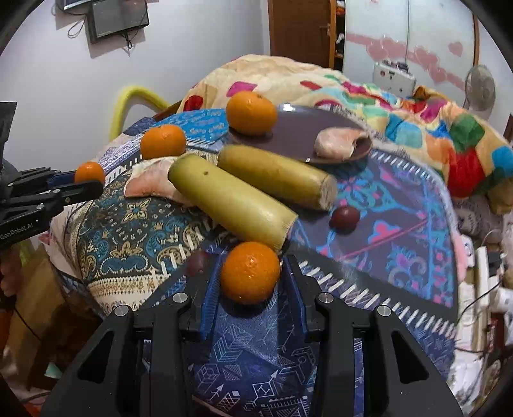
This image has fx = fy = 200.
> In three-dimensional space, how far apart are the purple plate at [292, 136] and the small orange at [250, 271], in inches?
8.2
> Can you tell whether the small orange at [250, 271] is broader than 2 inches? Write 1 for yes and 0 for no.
0
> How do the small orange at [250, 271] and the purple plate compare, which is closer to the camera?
small orange
